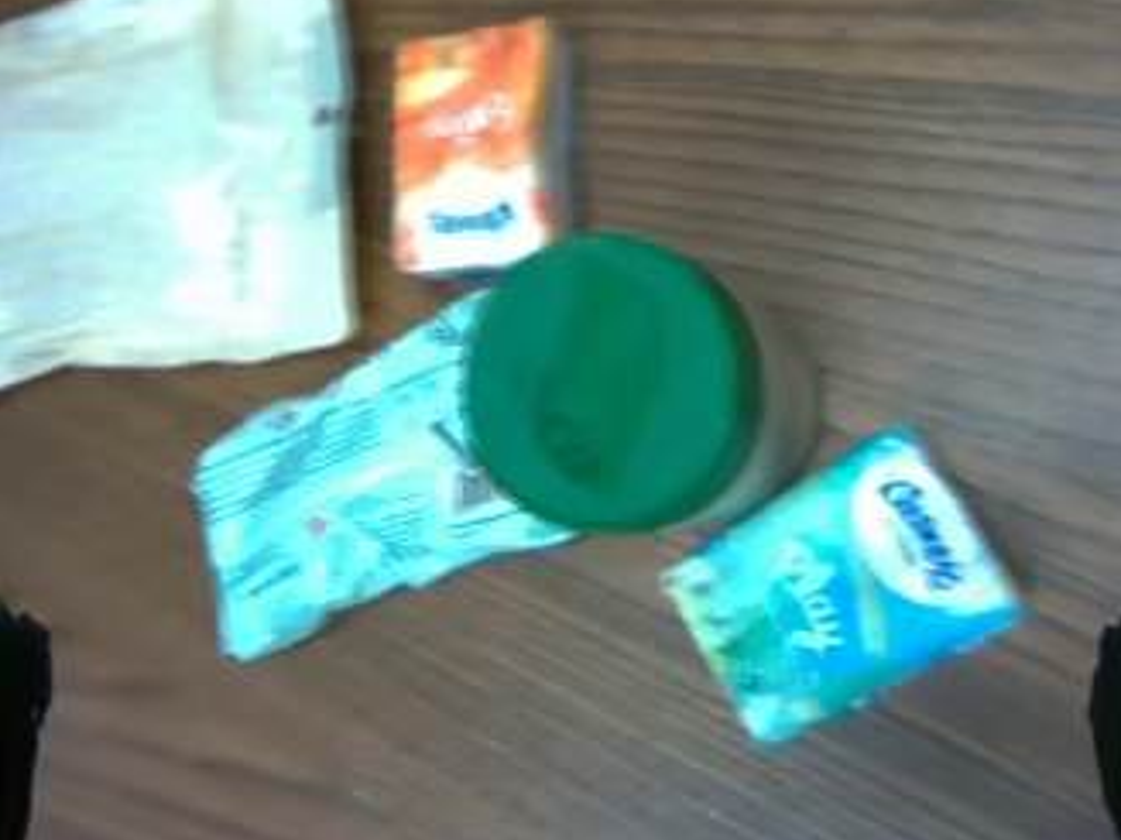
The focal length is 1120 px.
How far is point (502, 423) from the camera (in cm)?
25.0
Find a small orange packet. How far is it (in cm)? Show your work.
Location: (481, 84)
Endpoints: (481, 29), (481, 269)
Span in the image = 269 - 29 = 240 px
True span ≈ 7.6 cm
Depth = focal length · true span / span in the image = 1120 · 7.6 / 240 = 35.5 cm
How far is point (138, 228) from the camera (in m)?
0.382
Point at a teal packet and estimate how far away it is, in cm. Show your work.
Location: (848, 588)
Endpoints: (714, 668), (970, 515)
Span in the image = √((970 - 714)² + (668 - 515)²) = 298 px
True span ≈ 7.3 cm
Depth = focal length · true span / span in the image = 1120 · 7.3 / 298 = 27.4 cm
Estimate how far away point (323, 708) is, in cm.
34.8
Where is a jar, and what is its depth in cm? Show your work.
Location: (635, 382)
Endpoints: (641, 241), (641, 529)
Span in the image = 529 - 241 = 288 px
True span ≈ 6.2 cm
Depth = focal length · true span / span in the image = 1120 · 6.2 / 288 = 24.1 cm
